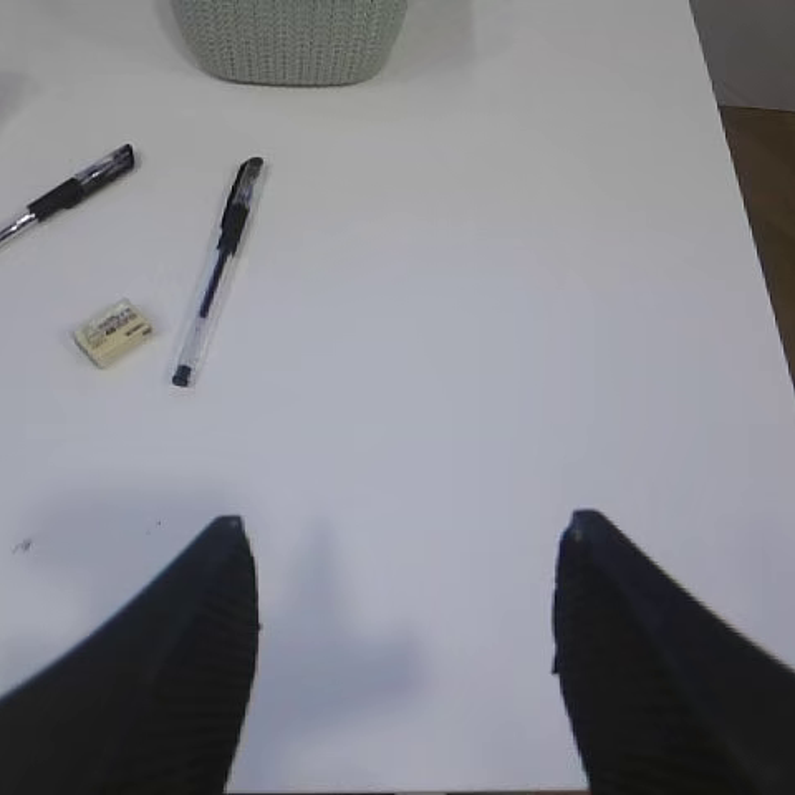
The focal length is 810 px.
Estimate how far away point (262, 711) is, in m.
0.34
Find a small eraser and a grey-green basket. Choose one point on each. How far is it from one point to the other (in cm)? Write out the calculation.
Small eraser: pixel (118, 330), depth ≈ 40.5 cm
Grey-green basket: pixel (277, 42), depth ≈ 47.5 cm
Offset across the image ≈ 18.3 cm
Depth offset = 47.5 − 40.5 = 7.0 cm
Straight-line distance = √(offset across the image² + depth offset²) = √(18.3² + 7.0²) = 19.6 cm
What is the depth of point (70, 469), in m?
0.38
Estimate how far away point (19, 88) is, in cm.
48.6
